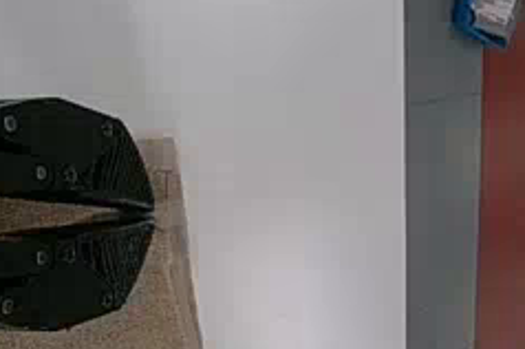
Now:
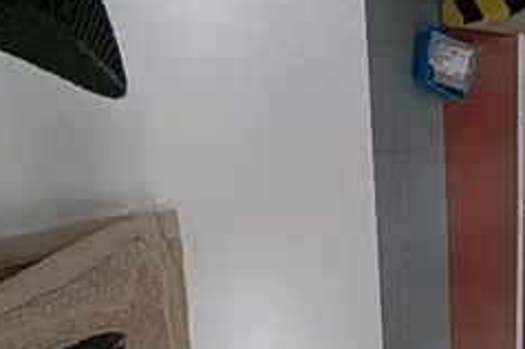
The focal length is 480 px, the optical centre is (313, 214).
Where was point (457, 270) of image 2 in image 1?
[487, 227]
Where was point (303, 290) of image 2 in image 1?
[323, 246]
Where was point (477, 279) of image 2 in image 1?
[507, 237]
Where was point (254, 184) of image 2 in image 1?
[272, 129]
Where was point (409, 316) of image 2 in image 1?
[434, 272]
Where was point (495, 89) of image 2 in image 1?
out of view
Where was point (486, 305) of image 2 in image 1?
[514, 264]
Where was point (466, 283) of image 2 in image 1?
[495, 241]
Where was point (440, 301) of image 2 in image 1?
[467, 258]
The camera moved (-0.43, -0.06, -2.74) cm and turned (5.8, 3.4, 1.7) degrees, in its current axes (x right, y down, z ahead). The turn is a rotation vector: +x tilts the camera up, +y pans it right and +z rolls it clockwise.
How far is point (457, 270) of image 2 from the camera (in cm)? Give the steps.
Match in image 1: (487, 227)
Lens distortion: small
Corrected for the turn = (487, 227) rotated by (-5.8, -3.4, -1.7) degrees = (458, 270)
Disparity in x = 458 - 457 = 1 px, too small to triangulate
Depth: about 229.8 cm
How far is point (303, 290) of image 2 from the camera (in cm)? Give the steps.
Match in image 1: (323, 246)
Lens distortion: small
Corrected for the turn = (323, 246) rotated by (-5.8, -3.4, -1.7) degrees = (296, 295)
Disparity in x = 296 - 303 = -7 px, too small to triangulate
Depth: about 37.1 cm
